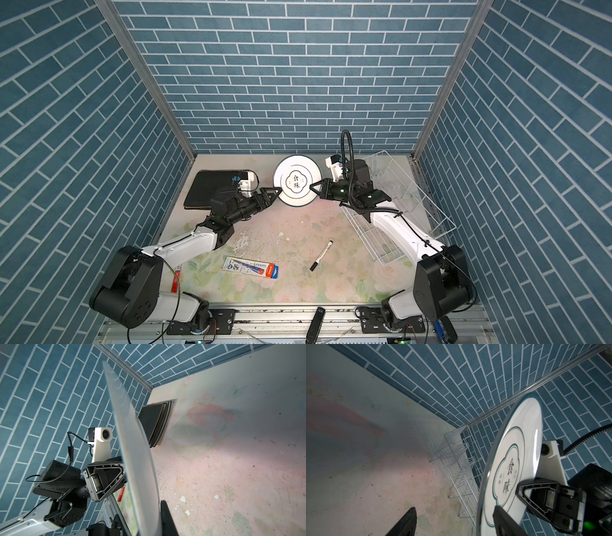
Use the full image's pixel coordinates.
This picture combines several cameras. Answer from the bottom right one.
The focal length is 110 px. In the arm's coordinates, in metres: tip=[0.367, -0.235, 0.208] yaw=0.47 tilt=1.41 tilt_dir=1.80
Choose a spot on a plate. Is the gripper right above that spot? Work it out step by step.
Plate: at (512, 460)
Where the gripper would land: (454, 511)
Gap right in the image ≈ 0.044 m
Gap up in the image ≈ 0.055 m
Image right, in the arm's axes = (cos(yaw), sin(yaw)) = (cos(0.47), sin(0.47)) = (0.892, 0.453)
Image up, in the arm's axes = (-sin(yaw), cos(yaw)) = (-0.453, 0.892)
Move = gap right × image right + gap up × image up = 0.044 × (0.892, 0.453) + 0.055 × (-0.453, 0.892) = (0.014, 0.069) m
New position = tip + move = (0.367, -0.235) + (0.014, 0.069) = (0.381, -0.166) m
Distance to move = √(0.014² + 0.069²) = 0.070 m
Lined up (within 0.02 m)? 0.070 ≥ 0.02, so no
